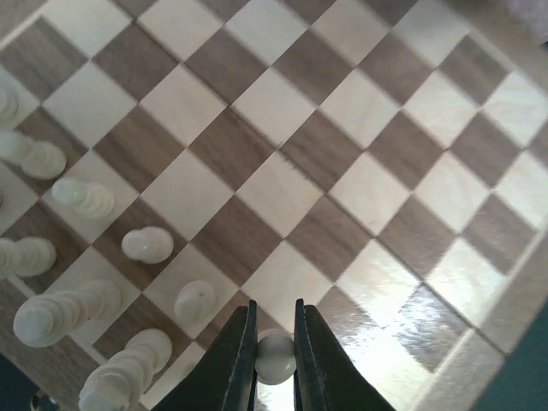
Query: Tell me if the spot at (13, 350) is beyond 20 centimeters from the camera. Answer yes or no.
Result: No.
